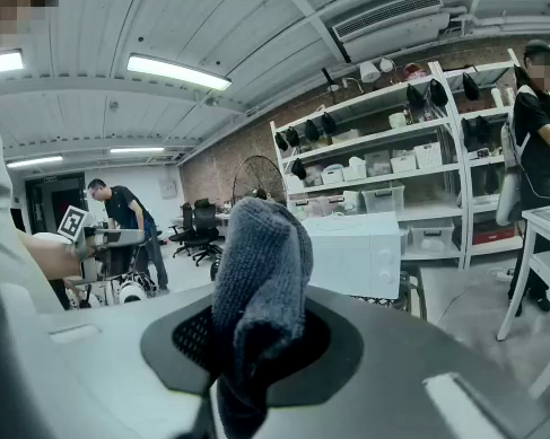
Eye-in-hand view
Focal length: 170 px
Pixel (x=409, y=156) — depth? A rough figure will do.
132 cm
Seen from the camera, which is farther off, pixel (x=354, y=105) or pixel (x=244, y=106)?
Pixel (x=244, y=106)
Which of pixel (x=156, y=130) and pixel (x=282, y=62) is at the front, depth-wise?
Pixel (x=282, y=62)
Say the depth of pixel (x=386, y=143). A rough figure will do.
180 cm
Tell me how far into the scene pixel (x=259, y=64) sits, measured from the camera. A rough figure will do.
178 cm
